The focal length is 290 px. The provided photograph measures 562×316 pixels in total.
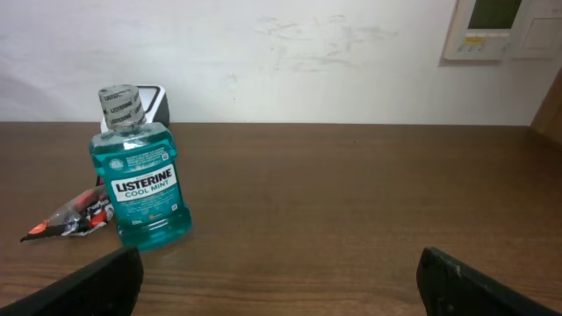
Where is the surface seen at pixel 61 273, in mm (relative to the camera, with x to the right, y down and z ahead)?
(-219, 118, 285)

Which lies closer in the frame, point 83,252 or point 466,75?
point 83,252

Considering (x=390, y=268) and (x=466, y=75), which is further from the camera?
(x=466, y=75)

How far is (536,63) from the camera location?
59.0 cm

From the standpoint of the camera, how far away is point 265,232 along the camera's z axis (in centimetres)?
34.1

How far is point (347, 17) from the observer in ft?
1.771

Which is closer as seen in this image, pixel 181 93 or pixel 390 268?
pixel 390 268

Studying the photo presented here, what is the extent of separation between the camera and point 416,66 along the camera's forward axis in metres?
0.588

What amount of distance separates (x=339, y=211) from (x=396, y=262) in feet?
0.314

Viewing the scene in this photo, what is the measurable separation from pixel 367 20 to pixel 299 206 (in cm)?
39.2

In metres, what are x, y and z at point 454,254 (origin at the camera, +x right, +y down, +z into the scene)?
(0.195, 0.108, 0.313)

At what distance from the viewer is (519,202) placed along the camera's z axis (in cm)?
39.8

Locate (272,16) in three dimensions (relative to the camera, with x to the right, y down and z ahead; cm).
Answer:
(-1.1, -26.6, 53.6)

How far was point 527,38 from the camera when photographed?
0.564 meters

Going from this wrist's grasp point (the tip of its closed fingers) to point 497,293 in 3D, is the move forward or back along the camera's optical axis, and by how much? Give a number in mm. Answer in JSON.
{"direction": "back", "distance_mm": 32}

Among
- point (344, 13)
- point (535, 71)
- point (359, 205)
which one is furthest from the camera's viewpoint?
point (535, 71)

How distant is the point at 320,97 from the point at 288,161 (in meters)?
0.201

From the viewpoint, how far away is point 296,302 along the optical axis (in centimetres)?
26.1

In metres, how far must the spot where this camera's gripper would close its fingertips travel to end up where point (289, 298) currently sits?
0.196

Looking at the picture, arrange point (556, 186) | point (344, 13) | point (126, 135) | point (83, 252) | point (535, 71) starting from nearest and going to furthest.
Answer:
point (126, 135)
point (83, 252)
point (556, 186)
point (344, 13)
point (535, 71)

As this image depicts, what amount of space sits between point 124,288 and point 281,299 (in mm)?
208

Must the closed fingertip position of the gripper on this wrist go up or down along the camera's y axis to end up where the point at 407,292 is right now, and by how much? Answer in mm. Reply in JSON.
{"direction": "down", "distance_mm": 96}

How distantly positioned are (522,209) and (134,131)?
1.605ft

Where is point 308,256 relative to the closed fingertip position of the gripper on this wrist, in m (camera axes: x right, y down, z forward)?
(0.033, 0.073, 0.213)

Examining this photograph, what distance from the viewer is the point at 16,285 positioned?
0.895ft

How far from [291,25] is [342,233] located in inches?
15.92

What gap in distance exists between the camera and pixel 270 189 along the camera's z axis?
418 mm
